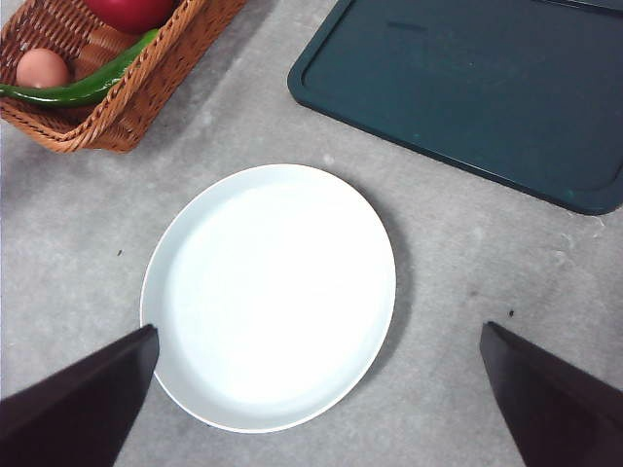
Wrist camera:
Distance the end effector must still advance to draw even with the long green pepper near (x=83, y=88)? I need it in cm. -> 31.6 centimetres
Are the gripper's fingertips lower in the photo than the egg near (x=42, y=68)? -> Yes
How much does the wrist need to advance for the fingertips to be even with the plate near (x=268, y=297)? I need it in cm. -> 17.0 centimetres
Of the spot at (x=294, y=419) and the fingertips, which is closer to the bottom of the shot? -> The spot at (x=294, y=419)
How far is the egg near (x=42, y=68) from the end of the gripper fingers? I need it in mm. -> 434 millimetres
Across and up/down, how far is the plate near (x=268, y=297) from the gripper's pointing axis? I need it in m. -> 0.037 metres to the left, then 0.084 metres down
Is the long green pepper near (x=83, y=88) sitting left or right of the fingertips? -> Left
